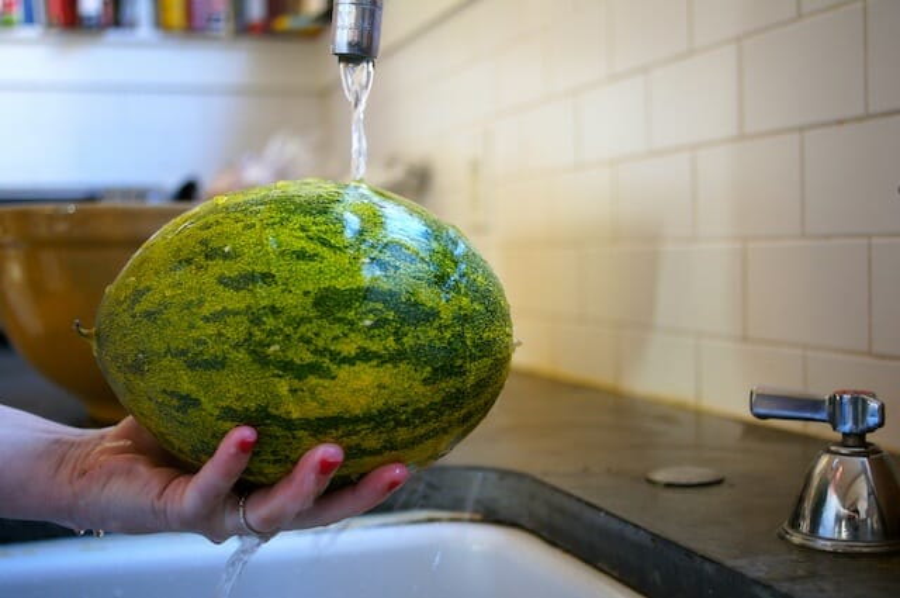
Q1. How far back from the lens is the chrome faucet handle at (840, 473)?
A1. ~98.3 centimeters

Q2. How far would I have to move to get from the green melon at (308, 328) to the chrome faucet handle at (840, 473) in a straight line?
A2. ~33.7 centimeters

Q3. How wide is the green melon from the gripper's point of view?
A3. ~21.7 centimeters

Q4. Edge to edge, how wide is the chrome faucet handle at (840, 473)?
A4. ~7.8 centimeters

Q5. From the camera, how far is the green melon?
A5. ~86.1 centimeters

